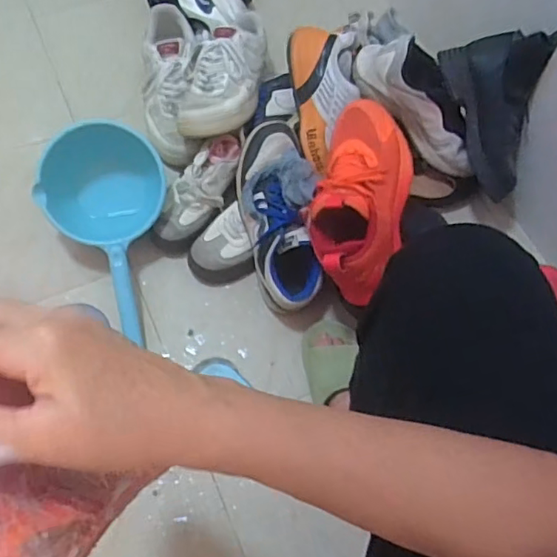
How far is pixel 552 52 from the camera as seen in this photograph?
796 mm

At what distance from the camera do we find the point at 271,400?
0.27 meters

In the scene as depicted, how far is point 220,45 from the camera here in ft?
3.02

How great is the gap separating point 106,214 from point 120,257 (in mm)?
108

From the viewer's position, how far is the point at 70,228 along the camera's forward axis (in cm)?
86.8

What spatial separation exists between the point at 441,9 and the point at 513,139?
0.36m

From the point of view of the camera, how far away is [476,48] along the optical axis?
841mm

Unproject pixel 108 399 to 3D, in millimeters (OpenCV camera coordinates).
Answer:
(-73, 52, 237)

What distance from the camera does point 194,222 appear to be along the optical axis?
2.894ft

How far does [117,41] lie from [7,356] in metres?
1.02

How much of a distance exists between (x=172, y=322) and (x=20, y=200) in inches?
13.05

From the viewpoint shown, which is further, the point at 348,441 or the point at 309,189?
the point at 309,189

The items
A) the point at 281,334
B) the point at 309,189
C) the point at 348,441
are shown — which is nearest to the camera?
the point at 348,441

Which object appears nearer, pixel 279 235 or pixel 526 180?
pixel 279 235

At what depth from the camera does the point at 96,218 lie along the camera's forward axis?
88.9 cm

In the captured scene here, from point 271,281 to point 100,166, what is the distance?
0.33 m

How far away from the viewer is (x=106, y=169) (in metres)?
0.87

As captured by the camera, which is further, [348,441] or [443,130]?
[443,130]

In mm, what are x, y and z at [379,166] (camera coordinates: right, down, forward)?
(138, -153, 769)

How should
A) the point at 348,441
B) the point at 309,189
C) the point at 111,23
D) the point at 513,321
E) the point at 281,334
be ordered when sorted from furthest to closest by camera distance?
1. the point at 111,23
2. the point at 281,334
3. the point at 309,189
4. the point at 513,321
5. the point at 348,441

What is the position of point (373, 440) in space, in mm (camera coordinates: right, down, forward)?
(45, 78, 269)

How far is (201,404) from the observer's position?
253mm

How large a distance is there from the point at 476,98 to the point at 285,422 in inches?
29.91
